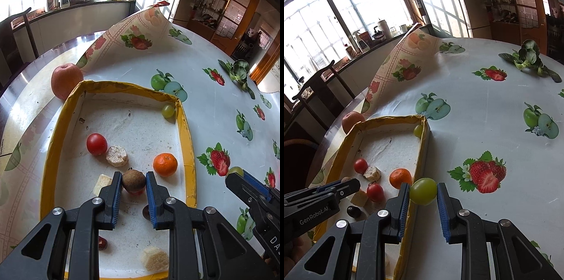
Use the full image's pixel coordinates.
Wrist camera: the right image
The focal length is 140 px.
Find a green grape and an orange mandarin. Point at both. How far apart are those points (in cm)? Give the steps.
Green grape: at (423, 191), depth: about 11.0 cm
Orange mandarin: at (400, 177), depth: about 20.9 cm
Difference in the image plane: about 3.4 cm
Depth difference = 20.9 - 11.0 = 9.9 cm
Straight-line distance = sqrt(difference in the image plane^2 + depth difference^2) = sqrt(3.4^2 + 9.9^2) = 10.5 cm
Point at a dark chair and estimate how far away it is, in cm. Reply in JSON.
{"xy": [316, 90], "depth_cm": 79.5}
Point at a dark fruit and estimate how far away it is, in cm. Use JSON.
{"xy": [353, 211], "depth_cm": 21.0}
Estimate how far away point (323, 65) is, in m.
0.87
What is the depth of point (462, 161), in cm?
22.8
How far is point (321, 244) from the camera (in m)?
0.04
